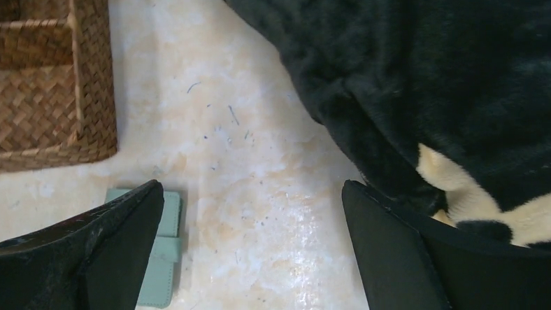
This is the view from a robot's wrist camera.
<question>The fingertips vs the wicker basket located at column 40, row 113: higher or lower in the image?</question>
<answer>lower</answer>
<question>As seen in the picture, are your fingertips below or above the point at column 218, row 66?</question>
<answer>below</answer>
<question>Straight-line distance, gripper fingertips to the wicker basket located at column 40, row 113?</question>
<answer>about 284 millimetres</answer>
